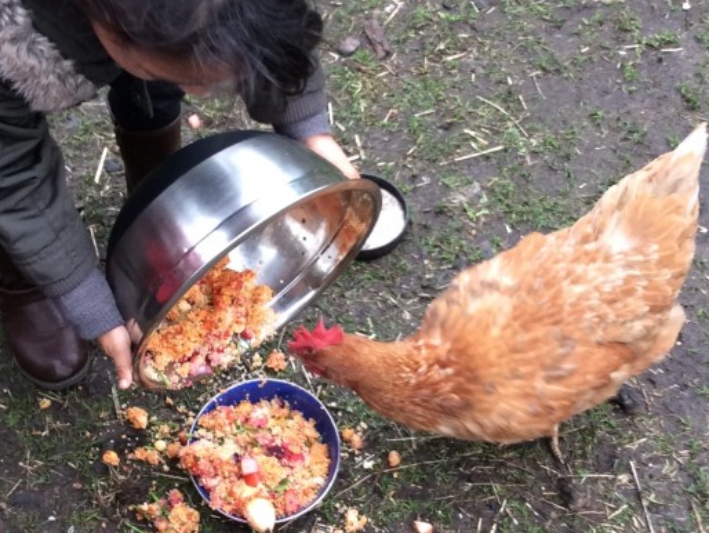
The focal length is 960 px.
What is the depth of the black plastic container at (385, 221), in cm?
246.3
